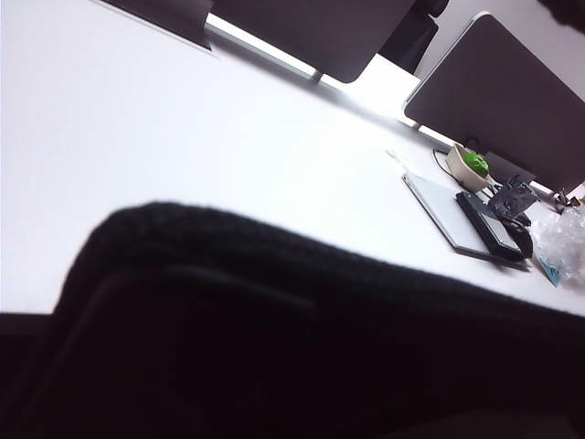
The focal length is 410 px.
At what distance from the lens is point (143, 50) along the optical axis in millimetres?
646

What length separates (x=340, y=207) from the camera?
64.5cm

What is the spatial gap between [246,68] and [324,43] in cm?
27.4

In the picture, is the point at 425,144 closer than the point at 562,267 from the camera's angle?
No

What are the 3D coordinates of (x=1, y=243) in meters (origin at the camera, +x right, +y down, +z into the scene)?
(-0.213, 0.016, 0.297)

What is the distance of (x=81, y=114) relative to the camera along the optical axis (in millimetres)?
450

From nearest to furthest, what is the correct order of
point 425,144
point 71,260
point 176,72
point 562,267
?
point 71,260 < point 176,72 < point 562,267 < point 425,144

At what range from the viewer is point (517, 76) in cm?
130.7

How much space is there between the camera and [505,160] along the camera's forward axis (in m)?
1.578

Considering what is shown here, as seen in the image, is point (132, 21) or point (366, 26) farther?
point (366, 26)

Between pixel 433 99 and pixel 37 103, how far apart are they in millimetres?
1138

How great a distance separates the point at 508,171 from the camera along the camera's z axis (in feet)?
5.341

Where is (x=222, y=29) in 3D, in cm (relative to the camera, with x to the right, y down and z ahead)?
(-17.8, -43.8, 95.6)

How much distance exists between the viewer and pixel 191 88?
25.50 inches

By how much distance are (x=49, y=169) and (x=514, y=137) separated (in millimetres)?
1532

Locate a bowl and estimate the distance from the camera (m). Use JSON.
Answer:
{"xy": [466, 170], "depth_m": 1.173}

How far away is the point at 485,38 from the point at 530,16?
6.361 ft

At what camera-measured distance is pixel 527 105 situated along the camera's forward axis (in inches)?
55.42
